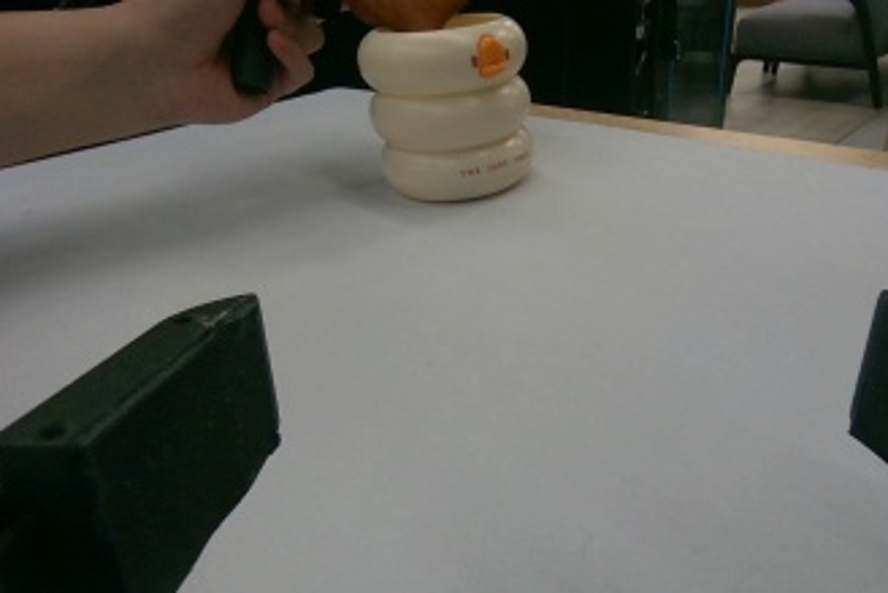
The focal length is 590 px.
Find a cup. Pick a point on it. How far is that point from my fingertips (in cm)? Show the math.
Where the fingertips would meet: at (568, 359), depth ≈ 11.2 cm
Cup: at (448, 109), depth ≈ 34.8 cm
Forward = object depth − fingertip depth = 34.8 − 11.2 = 23.6 cm
Right of the fingertips ≈ -5.2 cm
Down from the fingertips ≈ -13.4 cm
Distance = √(forward² + right² + down²) = √(23.6² + (-5.2)² + (-13.4)²) = 27.6 cm
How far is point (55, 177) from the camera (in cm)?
50.2
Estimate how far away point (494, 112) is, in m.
0.356
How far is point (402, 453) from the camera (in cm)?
19.8
